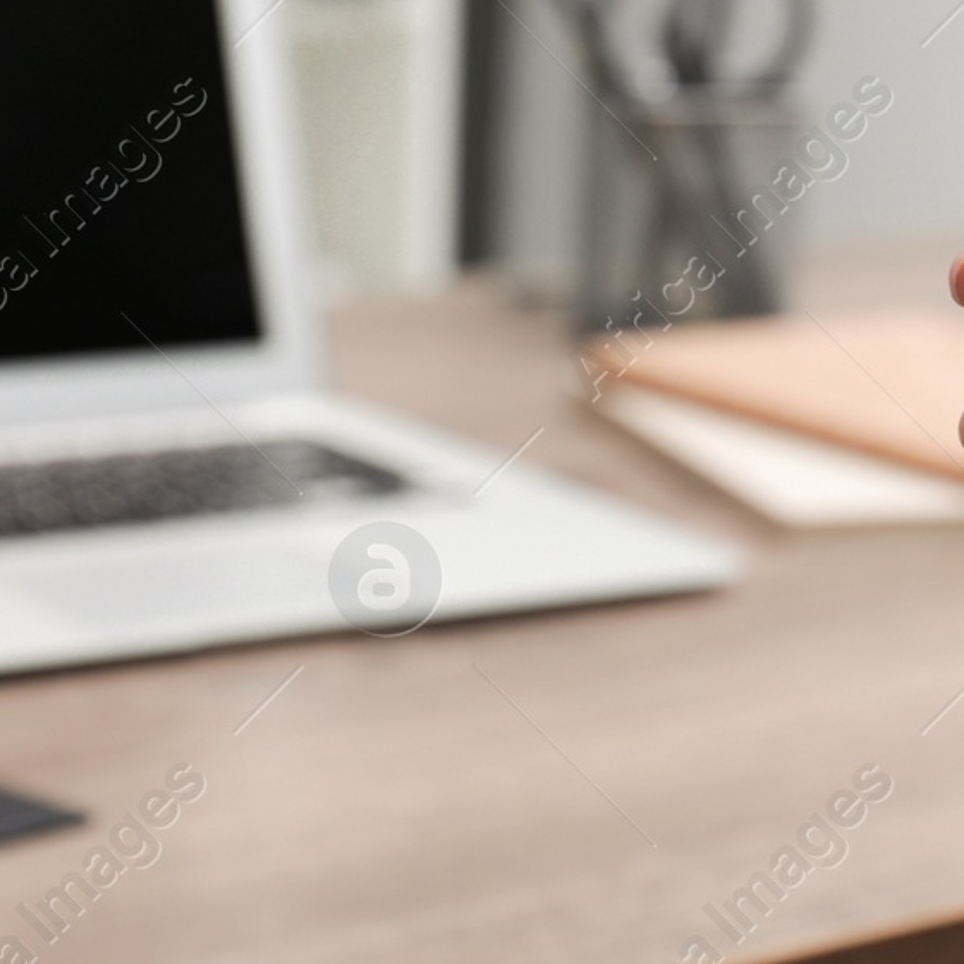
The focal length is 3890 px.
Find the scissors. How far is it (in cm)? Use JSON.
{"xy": [684, 54], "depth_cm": 149.6}
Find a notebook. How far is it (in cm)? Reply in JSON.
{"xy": [830, 377], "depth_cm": 136.9}
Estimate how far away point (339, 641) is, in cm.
111.9
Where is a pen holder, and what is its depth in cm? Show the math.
Location: (688, 212)
Endpoints: (597, 337), (770, 98)
Span in pixels = √((770 − 597)² + (337 − 98)²) = 295 px
Actual span ≈ 10.9 cm
Depth = focal length × actual span ÷ span in pixels = 3890 × 10.9 ÷ 295 = 143.7 cm
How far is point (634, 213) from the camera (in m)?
1.442
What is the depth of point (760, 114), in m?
1.428
